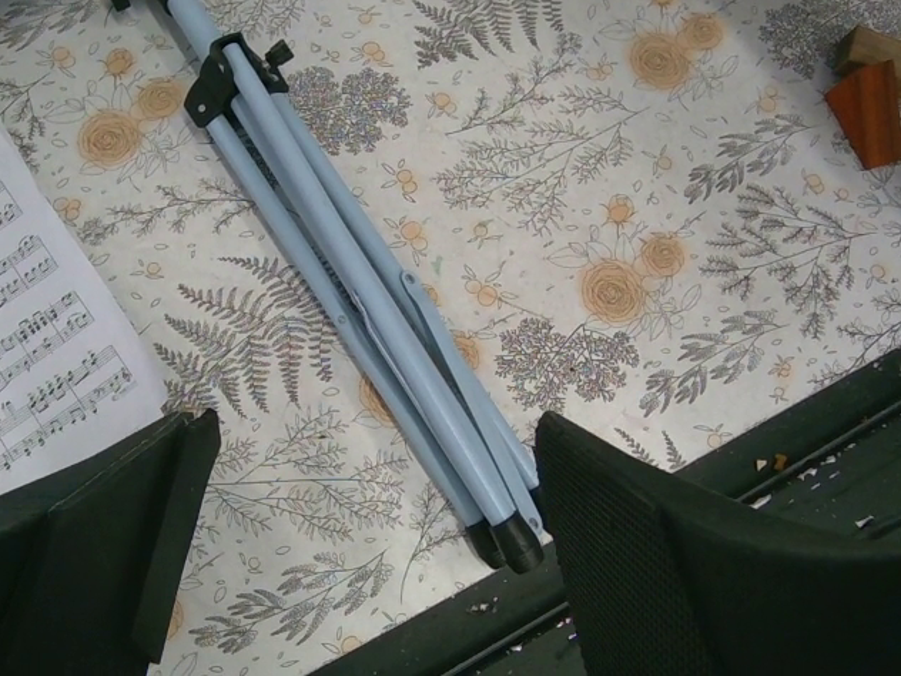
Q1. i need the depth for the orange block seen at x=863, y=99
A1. It's 39 centimetres away.

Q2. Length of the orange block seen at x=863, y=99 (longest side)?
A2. Around 6 centimetres, longest side.

